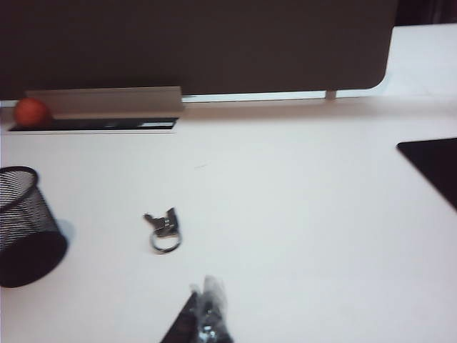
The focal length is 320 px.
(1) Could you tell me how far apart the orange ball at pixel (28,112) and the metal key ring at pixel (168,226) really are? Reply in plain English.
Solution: It's about 50.2cm.
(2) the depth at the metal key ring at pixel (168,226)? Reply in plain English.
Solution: Roughly 39.6cm.
